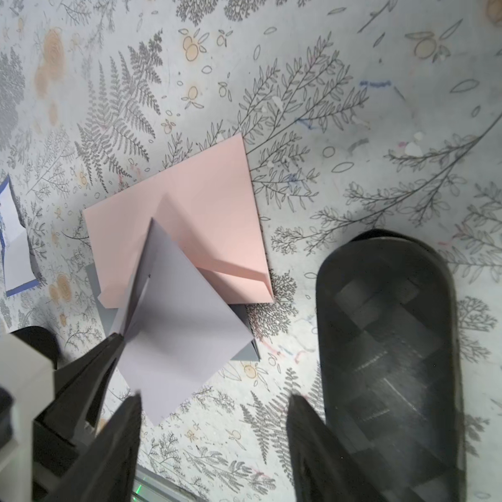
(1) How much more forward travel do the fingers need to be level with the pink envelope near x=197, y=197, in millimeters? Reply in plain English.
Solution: The remaining forward travel before the fingers are even with the pink envelope near x=197, y=197 is 153 millimeters.
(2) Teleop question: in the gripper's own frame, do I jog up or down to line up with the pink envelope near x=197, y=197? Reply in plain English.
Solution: For pointing at the pink envelope near x=197, y=197, the required vertical shift in the gripper's frame is up.
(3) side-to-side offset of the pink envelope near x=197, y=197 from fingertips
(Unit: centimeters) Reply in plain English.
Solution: The left/right displacement of the pink envelope near x=197, y=197 relative to the tool tip is 1.5 centimeters to the left.
